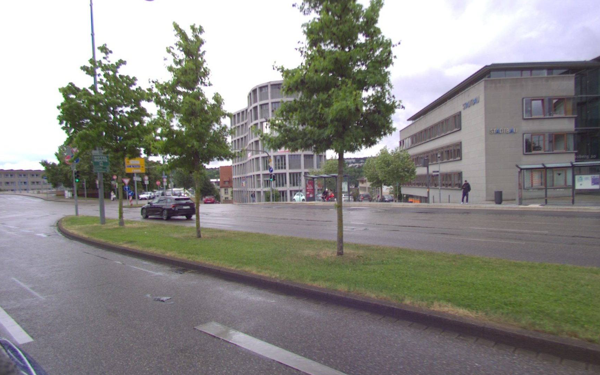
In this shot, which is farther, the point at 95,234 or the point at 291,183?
the point at 291,183

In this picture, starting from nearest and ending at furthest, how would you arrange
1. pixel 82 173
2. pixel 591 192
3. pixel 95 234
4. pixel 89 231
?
1. pixel 95 234
2. pixel 89 231
3. pixel 591 192
4. pixel 82 173

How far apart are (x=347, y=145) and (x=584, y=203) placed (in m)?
23.7

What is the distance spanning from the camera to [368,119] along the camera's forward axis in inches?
311

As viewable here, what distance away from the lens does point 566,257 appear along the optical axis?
8.31m

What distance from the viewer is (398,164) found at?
36.4m

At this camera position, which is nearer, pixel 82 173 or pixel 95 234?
pixel 95 234

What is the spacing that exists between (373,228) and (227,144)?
726cm

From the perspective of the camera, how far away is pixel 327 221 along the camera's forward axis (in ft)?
64.2

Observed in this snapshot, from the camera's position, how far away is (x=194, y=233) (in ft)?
44.4

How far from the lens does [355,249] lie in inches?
347

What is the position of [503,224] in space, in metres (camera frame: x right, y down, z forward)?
(9.55, 1.69, 16.07)

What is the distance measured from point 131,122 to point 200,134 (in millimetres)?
7588

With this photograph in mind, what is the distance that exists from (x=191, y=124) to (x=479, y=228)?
12.1 metres

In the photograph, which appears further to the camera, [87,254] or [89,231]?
[89,231]

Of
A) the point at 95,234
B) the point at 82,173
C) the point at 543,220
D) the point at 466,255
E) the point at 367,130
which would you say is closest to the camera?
the point at 367,130

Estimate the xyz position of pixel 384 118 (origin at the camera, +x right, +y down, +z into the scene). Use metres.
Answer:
(1.89, -1.50, 7.72)

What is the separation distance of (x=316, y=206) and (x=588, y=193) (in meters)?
20.2

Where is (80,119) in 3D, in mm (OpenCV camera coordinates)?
(-9275, -2783, 14908)

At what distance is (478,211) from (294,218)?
12.0 m

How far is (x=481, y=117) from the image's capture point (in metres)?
33.2

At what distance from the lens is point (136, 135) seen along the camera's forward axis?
15.9 meters

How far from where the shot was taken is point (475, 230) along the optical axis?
13.8 meters
